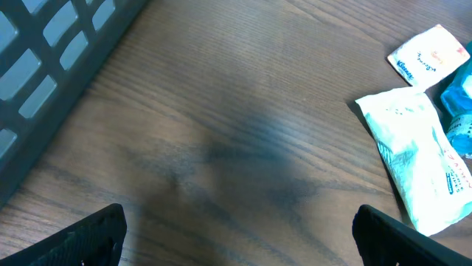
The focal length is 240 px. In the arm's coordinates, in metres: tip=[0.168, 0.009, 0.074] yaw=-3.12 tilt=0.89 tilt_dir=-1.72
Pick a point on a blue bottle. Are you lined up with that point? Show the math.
Blue bottle: pixel (456, 96)
Where the gripper would land if it went straight down: (212, 226)
Offset right in the image ≈ 0.244 m
Offset up in the image ≈ 0.127 m
Image right, in the arm's axes = (cos(yaw), sin(yaw)) = (cos(-3.12), sin(-3.12)) = (-1.000, -0.022)
Image up, in the arm's axes = (-sin(yaw), cos(yaw)) = (0.022, -1.000)
Move = offset right · image right + offset up · image up = 0.244 · (-1.000, -0.022) + 0.127 · (0.022, -1.000) = (-0.241, -0.132) m
Goal = tip + move = (0.168, 0.009) + (-0.241, -0.132) = (-0.073, -0.123) m
Distance to move = √((-0.241)² + (-0.132)²) = 0.275 m
Lined up (within 0.02 m)? 0.275 ≥ 0.02, so no
